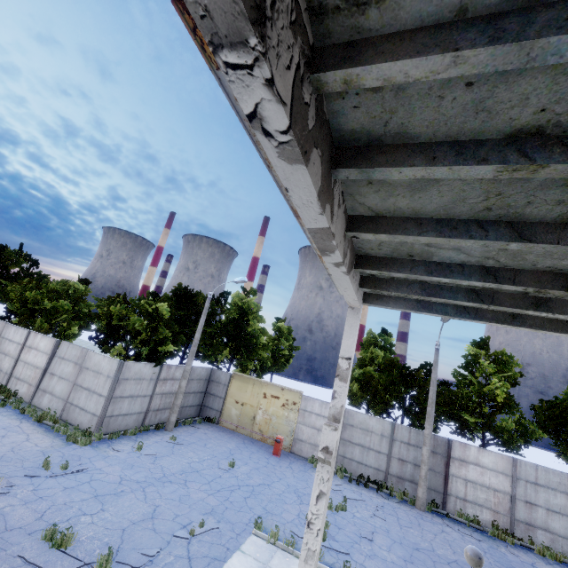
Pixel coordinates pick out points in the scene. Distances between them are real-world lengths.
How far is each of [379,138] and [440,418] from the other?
68.2ft

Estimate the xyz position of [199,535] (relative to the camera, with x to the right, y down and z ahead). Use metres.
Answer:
(-2.70, 8.02, 9.05)

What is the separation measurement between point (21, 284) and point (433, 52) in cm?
3045

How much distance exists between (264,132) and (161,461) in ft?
51.7

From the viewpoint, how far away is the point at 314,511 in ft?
19.2

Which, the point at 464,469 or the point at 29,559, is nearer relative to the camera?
the point at 29,559

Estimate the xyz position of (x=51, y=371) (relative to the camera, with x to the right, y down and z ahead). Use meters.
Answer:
(-13.66, 5.13, 16.66)

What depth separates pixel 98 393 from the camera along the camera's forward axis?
48.6ft

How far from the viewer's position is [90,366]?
1561cm

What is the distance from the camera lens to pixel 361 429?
17.8 meters

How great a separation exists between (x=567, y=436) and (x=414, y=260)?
65.2 feet

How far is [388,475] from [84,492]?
15.3m

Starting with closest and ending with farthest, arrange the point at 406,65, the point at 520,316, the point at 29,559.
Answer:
the point at 406,65 → the point at 520,316 → the point at 29,559

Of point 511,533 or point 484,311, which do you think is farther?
point 511,533

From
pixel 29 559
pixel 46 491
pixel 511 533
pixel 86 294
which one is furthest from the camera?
pixel 86 294

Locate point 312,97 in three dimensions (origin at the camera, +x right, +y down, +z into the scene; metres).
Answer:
(0.24, -1.52, 2.31)

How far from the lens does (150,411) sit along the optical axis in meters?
17.3

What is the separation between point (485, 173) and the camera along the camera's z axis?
2.59 meters

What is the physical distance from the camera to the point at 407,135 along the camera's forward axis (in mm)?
2766

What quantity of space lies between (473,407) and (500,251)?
19.5 m

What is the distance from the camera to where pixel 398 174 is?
288cm

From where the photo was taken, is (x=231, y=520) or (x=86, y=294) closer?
(x=231, y=520)

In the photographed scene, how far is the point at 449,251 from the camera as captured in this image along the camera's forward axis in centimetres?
445
